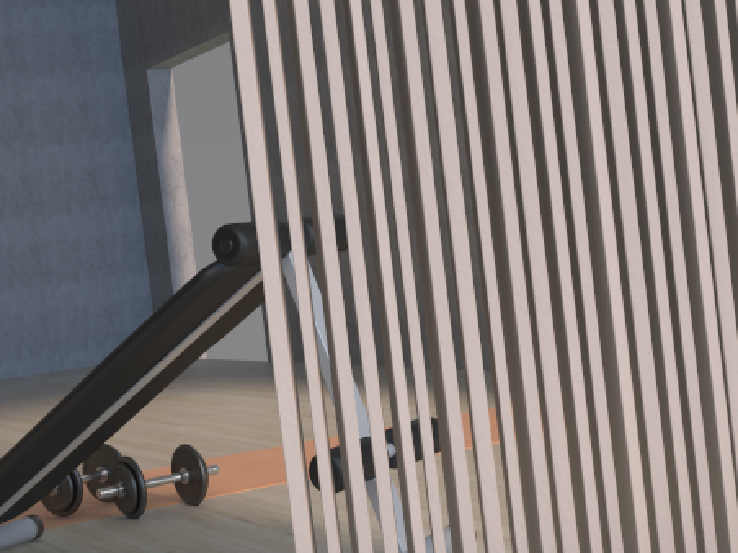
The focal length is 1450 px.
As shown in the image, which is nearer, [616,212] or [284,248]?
[616,212]

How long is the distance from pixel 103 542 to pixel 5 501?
1.02 ft

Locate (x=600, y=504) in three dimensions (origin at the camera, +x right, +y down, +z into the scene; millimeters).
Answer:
(240, 241, 1561)

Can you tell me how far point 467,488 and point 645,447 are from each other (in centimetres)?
23

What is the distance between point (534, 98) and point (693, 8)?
215 millimetres

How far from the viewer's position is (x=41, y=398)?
805 centimetres

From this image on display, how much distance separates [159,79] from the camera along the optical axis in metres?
10.2

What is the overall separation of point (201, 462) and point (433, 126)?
339cm

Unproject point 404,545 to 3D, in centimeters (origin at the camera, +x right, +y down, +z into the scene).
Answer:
(7, 53, 289)

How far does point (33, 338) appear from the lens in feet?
33.3

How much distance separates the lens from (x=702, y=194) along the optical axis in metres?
1.62

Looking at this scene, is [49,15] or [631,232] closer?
[631,232]

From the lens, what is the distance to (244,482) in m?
4.34

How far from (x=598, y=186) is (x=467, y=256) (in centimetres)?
18

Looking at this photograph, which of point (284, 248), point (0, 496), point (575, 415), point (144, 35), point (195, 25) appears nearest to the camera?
point (575, 415)

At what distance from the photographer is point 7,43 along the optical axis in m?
10.1

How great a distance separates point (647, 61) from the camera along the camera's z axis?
1584 mm

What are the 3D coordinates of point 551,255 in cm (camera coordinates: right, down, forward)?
(19, -2, 154)

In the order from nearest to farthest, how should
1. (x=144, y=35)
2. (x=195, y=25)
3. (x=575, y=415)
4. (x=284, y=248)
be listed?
(x=575, y=415)
(x=284, y=248)
(x=195, y=25)
(x=144, y=35)

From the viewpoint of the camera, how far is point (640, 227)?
1.59 meters

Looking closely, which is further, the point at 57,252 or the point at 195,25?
the point at 57,252

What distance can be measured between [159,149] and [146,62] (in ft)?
2.02

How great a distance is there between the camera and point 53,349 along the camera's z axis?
10.2 metres
